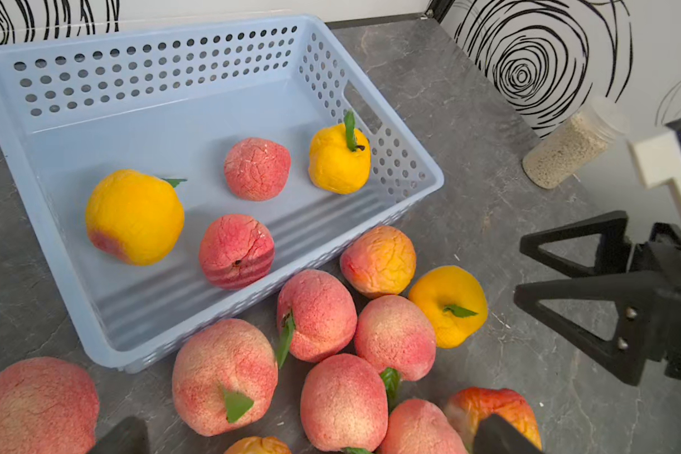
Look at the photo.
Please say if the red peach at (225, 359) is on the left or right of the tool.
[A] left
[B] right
A
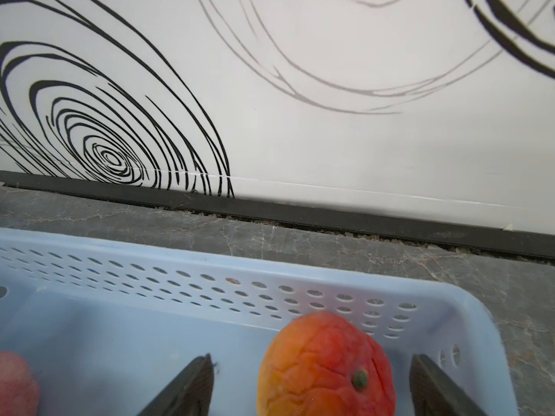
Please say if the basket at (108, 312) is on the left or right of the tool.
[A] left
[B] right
A
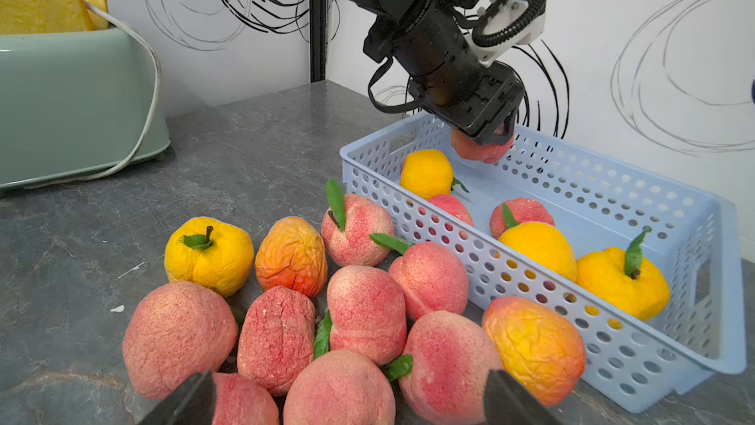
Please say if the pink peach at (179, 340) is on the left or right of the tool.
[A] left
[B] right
A
